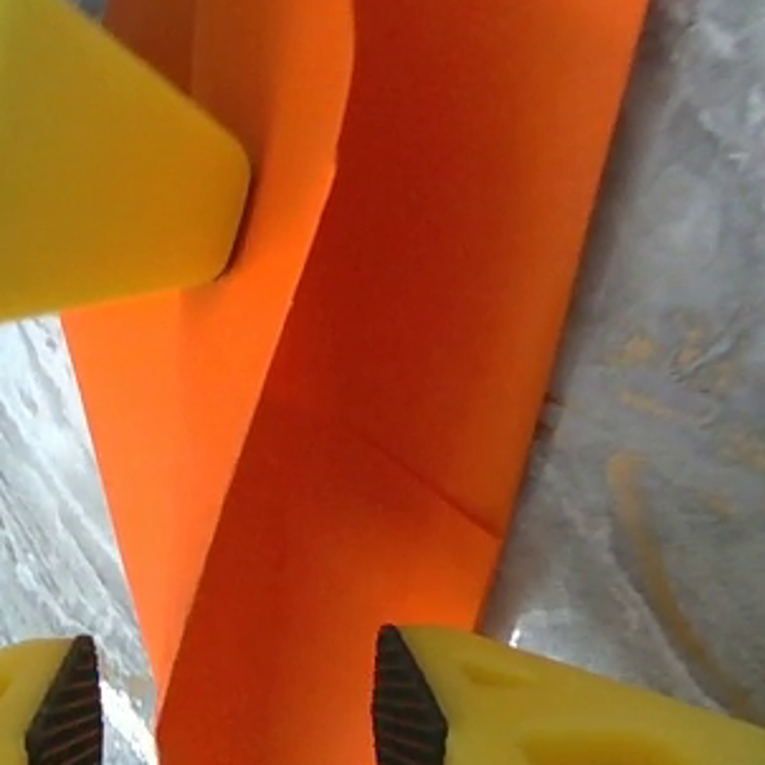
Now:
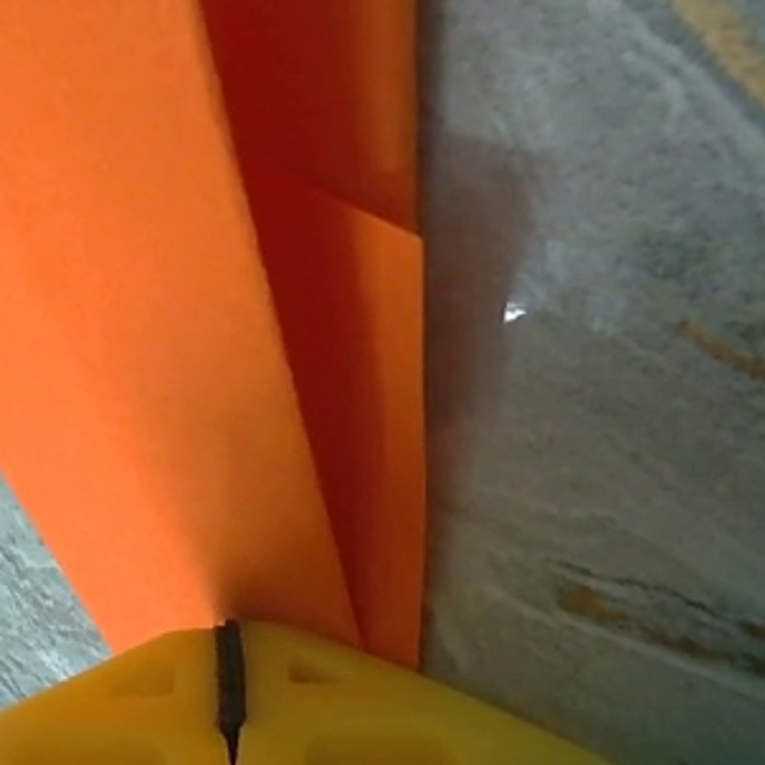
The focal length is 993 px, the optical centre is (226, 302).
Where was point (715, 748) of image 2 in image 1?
out of view
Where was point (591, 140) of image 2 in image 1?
[587, 625]
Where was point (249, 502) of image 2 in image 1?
out of view
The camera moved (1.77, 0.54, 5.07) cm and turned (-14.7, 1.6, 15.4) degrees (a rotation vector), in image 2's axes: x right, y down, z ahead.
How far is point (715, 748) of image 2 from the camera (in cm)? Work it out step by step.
Match in image 1: out of view, so can't triangulate
Depth by eye: about 6.5 cm
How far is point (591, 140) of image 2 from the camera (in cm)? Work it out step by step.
Match in image 1: (587, 625)
Lens distortion: small
With the camera's turn undone = (587, 625) rotated by (14.7, -1.6, -15.4) degrees = (580, 263)
Shift in y = 263 - 140 = 123 px
Pixels from centre = 263 - 302 = -39 px
Depth = (focal length * move down - pixels from centre * move ahead) / shift = (993 * 0.54 - (-39) * 5.07) / 123 = (536.22 - (-197.73)) / 123 = 733.95 / 123 = 6.0 cm
